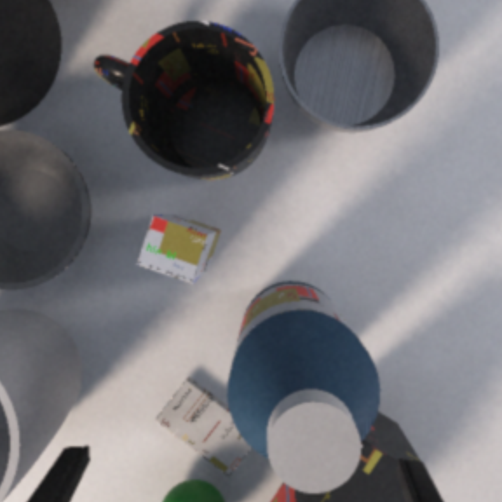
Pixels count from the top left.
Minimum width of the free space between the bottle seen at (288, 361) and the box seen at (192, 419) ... 3.2 cm
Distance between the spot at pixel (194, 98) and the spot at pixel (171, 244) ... 11.2 cm
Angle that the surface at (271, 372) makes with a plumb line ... 28°
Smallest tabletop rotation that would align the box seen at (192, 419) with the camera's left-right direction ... 38°
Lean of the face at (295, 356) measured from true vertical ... 28°
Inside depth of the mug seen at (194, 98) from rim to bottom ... 8.9 cm
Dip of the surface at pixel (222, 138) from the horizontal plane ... 0°
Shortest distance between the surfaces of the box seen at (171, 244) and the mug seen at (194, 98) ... 2.4 cm
